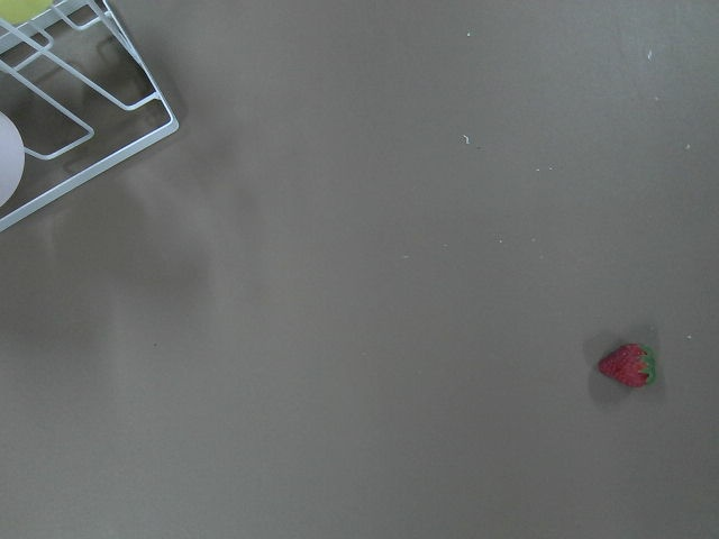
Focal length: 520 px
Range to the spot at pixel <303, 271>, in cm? 40.0 cm.
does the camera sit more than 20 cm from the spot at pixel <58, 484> Yes.
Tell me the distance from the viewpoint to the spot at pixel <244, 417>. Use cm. 39.0 cm.
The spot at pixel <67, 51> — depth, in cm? 40.9 cm.
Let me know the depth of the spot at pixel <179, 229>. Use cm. 40.1 cm.
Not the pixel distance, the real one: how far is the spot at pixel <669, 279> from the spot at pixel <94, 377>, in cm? 44.3 cm.
